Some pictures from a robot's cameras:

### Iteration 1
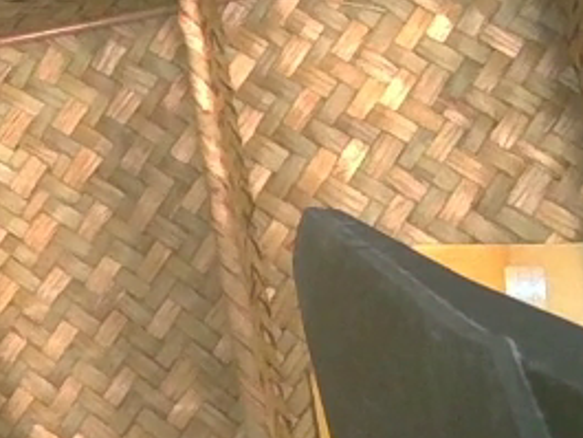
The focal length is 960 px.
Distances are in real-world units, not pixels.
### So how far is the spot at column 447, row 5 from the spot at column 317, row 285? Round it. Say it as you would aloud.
Thirteen centimetres

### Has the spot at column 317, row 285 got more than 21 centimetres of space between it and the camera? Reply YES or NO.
NO


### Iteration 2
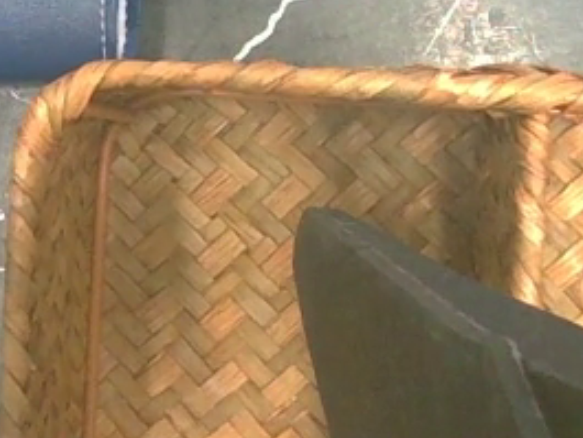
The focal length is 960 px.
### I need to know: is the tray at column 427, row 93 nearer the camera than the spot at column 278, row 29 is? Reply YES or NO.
YES

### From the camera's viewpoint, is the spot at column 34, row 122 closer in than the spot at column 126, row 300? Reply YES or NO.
YES


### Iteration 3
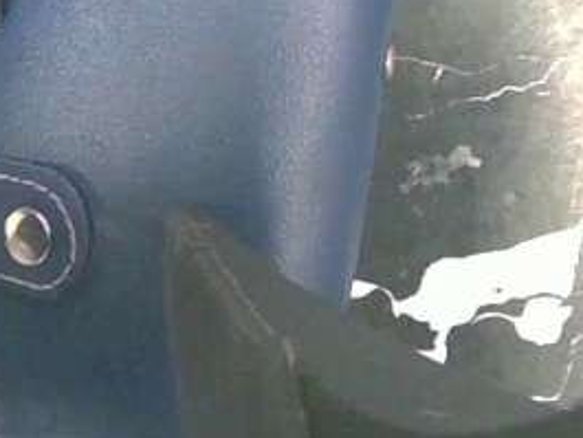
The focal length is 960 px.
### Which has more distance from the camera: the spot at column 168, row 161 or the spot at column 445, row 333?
The spot at column 445, row 333

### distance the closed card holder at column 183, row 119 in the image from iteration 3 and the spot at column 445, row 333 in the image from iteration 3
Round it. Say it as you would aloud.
Six centimetres

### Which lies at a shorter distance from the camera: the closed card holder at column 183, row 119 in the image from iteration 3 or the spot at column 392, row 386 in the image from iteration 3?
The spot at column 392, row 386 in the image from iteration 3


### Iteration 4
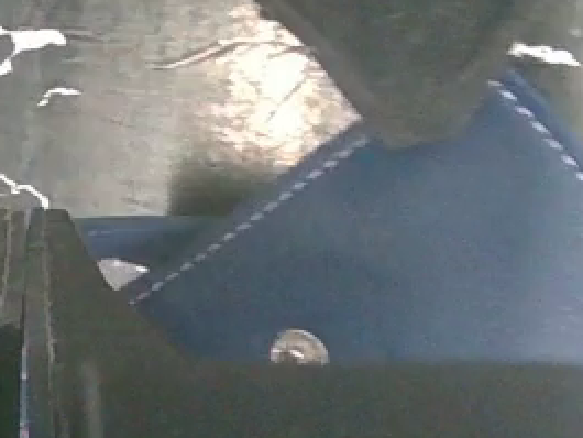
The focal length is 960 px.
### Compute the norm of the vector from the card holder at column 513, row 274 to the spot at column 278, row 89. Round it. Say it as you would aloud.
Five centimetres

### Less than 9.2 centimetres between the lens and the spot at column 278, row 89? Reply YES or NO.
NO

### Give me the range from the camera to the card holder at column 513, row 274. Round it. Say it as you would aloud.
Seventeen centimetres

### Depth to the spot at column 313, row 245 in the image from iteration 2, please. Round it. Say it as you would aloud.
Fourteen centimetres

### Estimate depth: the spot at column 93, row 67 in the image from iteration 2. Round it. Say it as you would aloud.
Sixteen centimetres

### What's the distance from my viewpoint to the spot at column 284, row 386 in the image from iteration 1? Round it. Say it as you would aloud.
Twenty-five centimetres

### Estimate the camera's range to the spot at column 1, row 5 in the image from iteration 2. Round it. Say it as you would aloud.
Twenty centimetres

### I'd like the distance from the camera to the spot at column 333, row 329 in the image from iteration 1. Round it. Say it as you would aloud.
Fourteen centimetres

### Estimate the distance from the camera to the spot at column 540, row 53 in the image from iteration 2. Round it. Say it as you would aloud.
Twenty-two centimetres

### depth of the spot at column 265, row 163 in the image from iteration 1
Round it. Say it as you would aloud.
Twenty-five centimetres

